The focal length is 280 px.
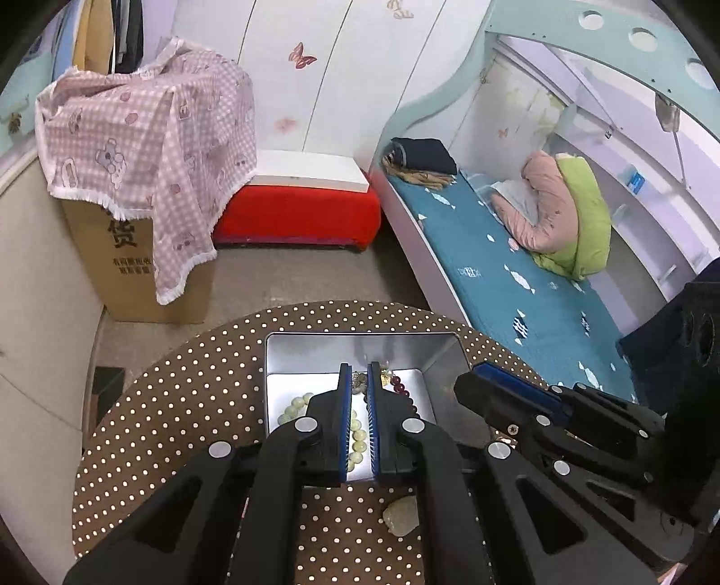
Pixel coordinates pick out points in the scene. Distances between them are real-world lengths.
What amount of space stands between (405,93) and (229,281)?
4.067 feet

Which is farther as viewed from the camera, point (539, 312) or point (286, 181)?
point (286, 181)

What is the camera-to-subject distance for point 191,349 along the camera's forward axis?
20.7 cm

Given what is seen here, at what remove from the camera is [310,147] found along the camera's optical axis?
4.105ft

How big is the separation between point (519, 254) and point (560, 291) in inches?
10.90

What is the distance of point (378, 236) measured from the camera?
5.264 feet

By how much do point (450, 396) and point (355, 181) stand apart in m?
1.137

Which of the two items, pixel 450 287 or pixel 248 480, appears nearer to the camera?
pixel 248 480

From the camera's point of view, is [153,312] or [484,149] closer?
[153,312]

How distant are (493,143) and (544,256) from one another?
808 millimetres

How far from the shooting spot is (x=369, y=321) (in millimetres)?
282

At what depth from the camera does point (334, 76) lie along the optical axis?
968mm

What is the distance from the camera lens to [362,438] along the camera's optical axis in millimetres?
198

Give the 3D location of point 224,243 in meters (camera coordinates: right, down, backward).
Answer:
(-0.670, -0.286, -1.230)

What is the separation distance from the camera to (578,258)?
1.046 meters

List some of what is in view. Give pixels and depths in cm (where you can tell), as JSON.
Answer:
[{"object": "pink checked cloth", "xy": [148, 148], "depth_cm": 39.7}, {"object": "pale green bead bracelet", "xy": [292, 407]}, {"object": "pale stone pendant", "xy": [402, 516], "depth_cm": 16.4}, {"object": "round brown polka-dot table", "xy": [180, 404], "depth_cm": 17.5}, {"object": "bed", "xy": [518, 270], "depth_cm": 104.8}, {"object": "red stool", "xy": [297, 215], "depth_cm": 114.9}]

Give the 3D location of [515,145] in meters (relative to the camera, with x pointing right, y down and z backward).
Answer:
(1.019, -1.032, -1.418)

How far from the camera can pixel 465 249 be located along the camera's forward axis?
999mm
